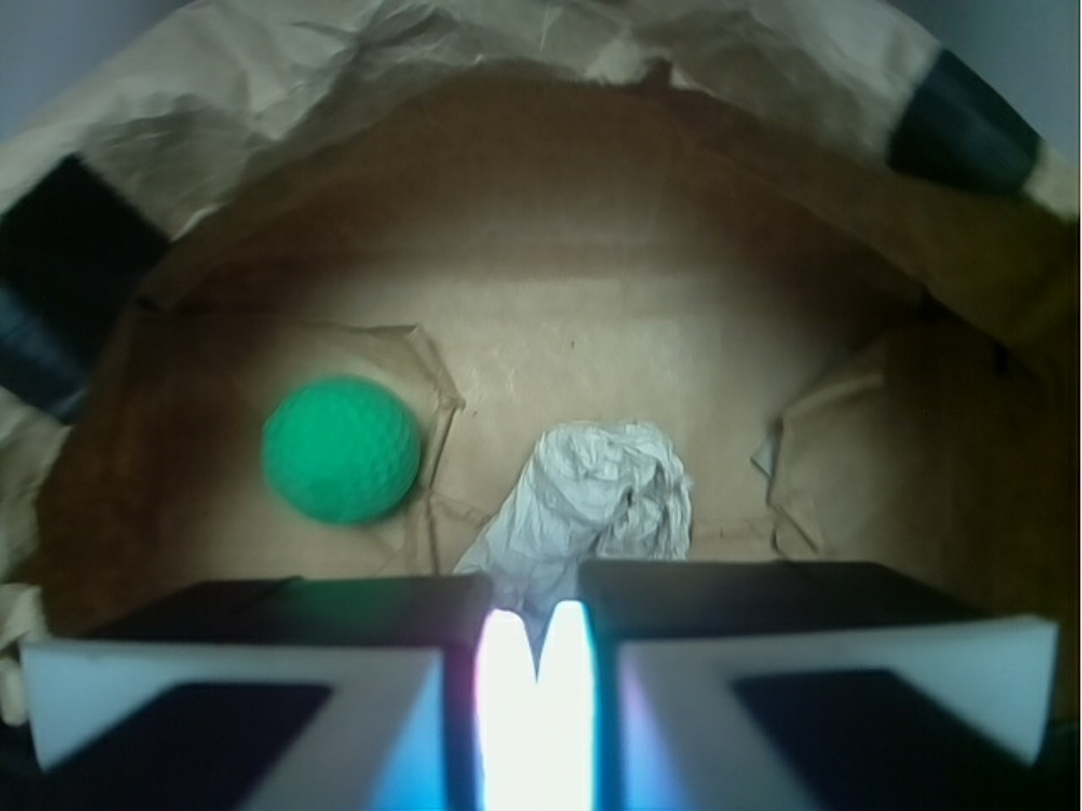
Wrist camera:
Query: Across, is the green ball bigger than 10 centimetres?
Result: No.
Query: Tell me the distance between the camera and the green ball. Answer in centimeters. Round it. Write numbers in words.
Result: Fourteen centimetres.
